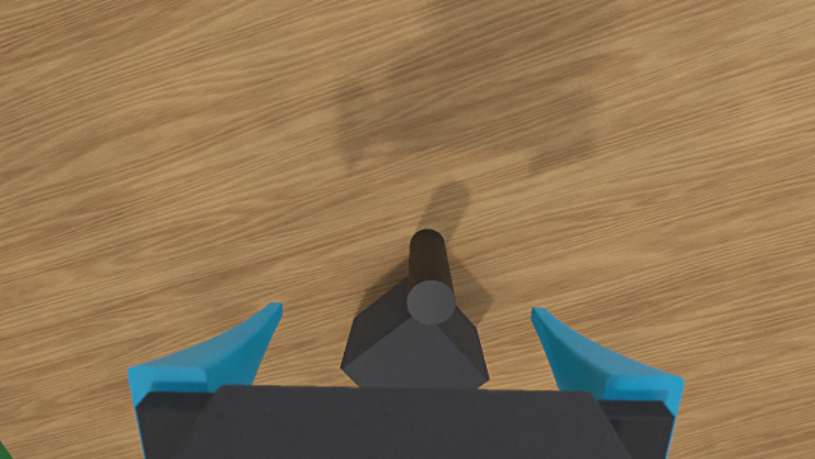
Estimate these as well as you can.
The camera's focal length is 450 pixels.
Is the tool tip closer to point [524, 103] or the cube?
The cube
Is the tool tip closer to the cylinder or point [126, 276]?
The cylinder
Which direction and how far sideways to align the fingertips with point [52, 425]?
Left 0.222 m
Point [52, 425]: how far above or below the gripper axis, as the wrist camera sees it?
Down 0.127 m
